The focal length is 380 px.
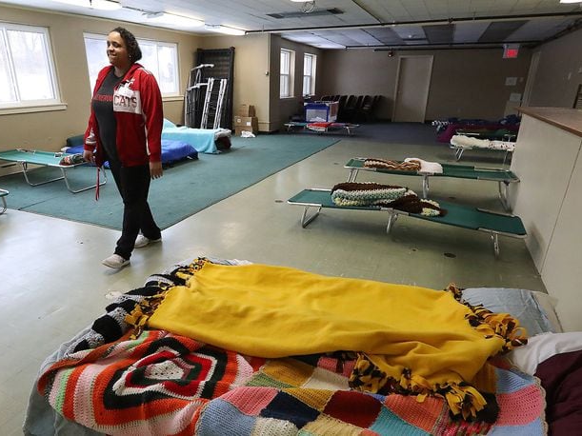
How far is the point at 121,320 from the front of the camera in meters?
1.46

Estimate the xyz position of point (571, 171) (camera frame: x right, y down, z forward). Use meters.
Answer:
(1.74, -0.29, 2.56)

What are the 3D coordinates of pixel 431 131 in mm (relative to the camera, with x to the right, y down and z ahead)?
(3789, -2359, 10833)

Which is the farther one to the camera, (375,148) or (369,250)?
(375,148)

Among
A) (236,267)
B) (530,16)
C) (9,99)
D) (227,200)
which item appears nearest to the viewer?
(236,267)

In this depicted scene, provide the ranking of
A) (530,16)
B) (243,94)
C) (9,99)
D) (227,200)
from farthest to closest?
(243,94) > (530,16) > (9,99) > (227,200)

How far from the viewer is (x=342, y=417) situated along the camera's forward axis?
114 centimetres

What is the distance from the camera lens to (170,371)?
1271 millimetres

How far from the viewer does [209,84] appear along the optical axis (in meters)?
9.03

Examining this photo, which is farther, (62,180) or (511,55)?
(511,55)

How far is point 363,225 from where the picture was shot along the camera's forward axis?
3783 mm

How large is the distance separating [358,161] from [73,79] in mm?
4983

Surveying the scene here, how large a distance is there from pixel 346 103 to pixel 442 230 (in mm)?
10120

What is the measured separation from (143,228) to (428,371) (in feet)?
8.19

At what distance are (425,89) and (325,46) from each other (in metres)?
3.63

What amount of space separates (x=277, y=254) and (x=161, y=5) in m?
4.65

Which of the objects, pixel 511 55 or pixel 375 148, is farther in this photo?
pixel 511 55

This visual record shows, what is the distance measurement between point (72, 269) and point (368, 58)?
42.5 ft

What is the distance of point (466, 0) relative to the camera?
5672 mm

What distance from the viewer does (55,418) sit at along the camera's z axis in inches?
48.5

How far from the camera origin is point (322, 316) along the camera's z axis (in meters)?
1.45

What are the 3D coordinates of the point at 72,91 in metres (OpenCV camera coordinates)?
(-3.71, -2.15, 6.18)

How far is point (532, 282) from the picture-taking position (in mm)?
2784
